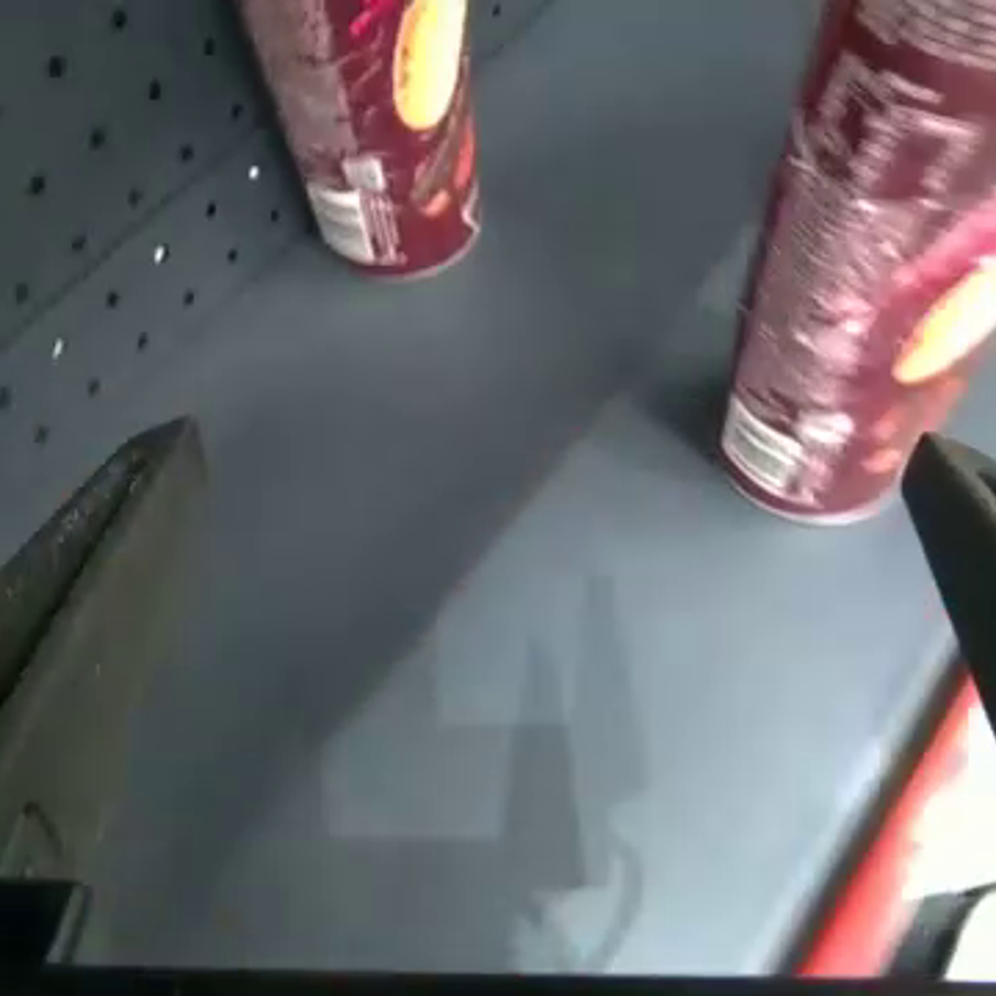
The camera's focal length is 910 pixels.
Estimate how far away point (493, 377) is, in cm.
33.5
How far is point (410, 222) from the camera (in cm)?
33.1
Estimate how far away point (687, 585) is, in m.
0.293
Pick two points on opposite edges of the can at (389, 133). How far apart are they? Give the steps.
Real size ≈ 6.3 cm
Opposite edges: (288, 140), (471, 129)
Apparent size = √((471 − 288)² + (140 − 129)²) = 183 px
